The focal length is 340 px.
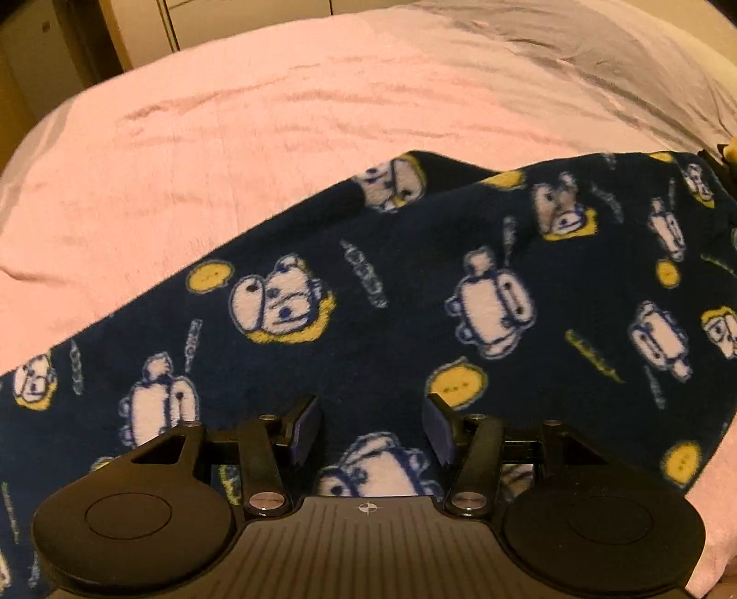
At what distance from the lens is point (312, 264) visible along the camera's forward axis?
187mm

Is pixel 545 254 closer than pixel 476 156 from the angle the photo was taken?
Yes

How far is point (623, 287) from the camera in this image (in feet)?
0.543

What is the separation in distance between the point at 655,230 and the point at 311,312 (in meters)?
0.243

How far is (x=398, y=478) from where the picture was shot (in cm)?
12.4

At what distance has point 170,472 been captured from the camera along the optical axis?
6.1 centimetres

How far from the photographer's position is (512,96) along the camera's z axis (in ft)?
1.201

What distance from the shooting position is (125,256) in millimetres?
231

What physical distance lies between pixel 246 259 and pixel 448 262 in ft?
0.378

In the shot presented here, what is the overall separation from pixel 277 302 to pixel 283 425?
0.297 feet

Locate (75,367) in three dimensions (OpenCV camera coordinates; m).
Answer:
(-0.179, 0.029, 0.153)

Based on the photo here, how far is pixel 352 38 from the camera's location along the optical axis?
1.690ft

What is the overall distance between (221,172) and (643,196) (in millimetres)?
380

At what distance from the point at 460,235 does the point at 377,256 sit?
50 millimetres

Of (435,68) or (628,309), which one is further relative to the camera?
(435,68)

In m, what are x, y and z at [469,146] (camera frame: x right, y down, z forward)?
(0.101, -0.172, 0.300)

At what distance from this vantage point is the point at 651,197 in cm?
18.9

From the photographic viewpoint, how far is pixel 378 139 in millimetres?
310

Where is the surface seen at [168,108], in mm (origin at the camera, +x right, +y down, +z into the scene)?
(-321, -341, 411)

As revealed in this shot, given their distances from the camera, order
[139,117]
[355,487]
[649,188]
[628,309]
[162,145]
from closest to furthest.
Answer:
1. [355,487]
2. [628,309]
3. [649,188]
4. [162,145]
5. [139,117]

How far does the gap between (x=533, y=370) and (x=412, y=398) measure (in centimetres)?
5.8

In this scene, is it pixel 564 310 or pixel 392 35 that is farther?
pixel 392 35

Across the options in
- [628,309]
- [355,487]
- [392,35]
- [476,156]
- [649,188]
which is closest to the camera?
[355,487]
